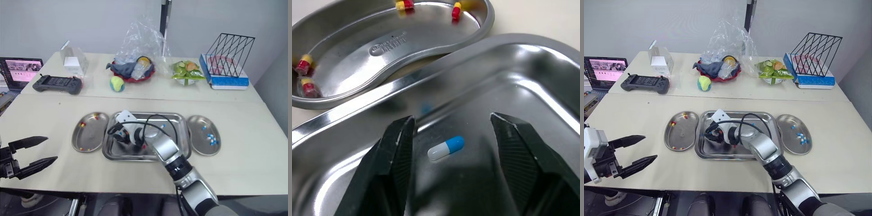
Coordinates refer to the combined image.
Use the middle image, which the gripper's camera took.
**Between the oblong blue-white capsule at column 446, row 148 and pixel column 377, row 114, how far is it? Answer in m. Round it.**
0.05 m

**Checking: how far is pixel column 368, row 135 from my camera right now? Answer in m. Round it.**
0.11 m

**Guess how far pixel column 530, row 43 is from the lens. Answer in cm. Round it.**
12 cm

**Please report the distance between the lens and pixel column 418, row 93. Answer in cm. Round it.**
11 cm

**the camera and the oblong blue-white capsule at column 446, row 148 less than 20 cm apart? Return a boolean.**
True

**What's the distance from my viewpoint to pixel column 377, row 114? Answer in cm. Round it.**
11 cm

